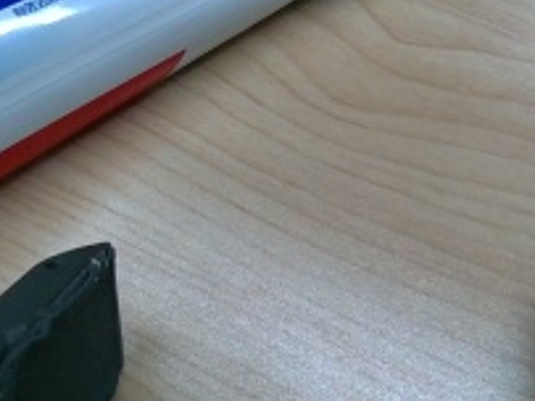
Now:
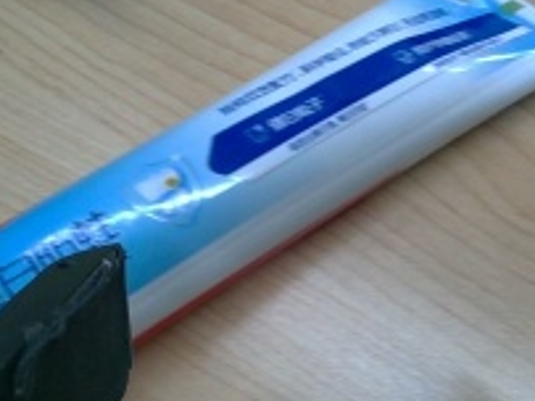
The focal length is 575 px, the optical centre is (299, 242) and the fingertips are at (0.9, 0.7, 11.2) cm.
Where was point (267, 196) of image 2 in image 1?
out of view
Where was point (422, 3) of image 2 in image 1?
out of view
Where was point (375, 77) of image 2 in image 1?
out of view
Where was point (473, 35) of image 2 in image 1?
out of view
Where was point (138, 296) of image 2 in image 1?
out of view
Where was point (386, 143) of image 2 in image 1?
[154, 13]
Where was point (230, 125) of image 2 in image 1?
out of view
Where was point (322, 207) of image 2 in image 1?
[74, 90]
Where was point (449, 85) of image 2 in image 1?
out of view
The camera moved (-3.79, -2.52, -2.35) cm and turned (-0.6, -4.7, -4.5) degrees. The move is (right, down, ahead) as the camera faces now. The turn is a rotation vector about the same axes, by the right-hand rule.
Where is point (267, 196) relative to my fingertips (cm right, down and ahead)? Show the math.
In image 1: out of view, so can't triangulate
Estimated depth ≈ 12.9 cm
Right of the camera = (x - centre x) · depth / focal length = (267 - 299) · 12.9 / 575 = -0.7 cm
Down from the camera = (y - centre y) · depth / focal length = (196 - 242) · 12.9 / 575 = -1.0 cm
Offset = (right, down, depth) - fingertips = (-0.7, -1.0, 12.9) - (0.9, 0.7, 11.2) = (-1.6, -1.7, 1.7) cm
Would closing now pinch that exact spot? no
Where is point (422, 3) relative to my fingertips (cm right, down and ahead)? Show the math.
In image 1: out of view, so can't triangulate
Estimated depth ≈ 16.8 cm
Right of the camera = (x - centre x) · depth / focal length = (422 - 299) · 16.8 / 575 = 3.6 cm
Down from the camera = (y - centre y) · depth / focal length = (3 - 242) · 16.8 / 575 = -7.0 cm
Offset = (right, down, depth) - fingertips = (3.6, -7.0, 16.8) - (0.9, 0.7, 11.2) = (2.7, -7.7, 5.6) cm
Would closing now pinch that exact spot? no
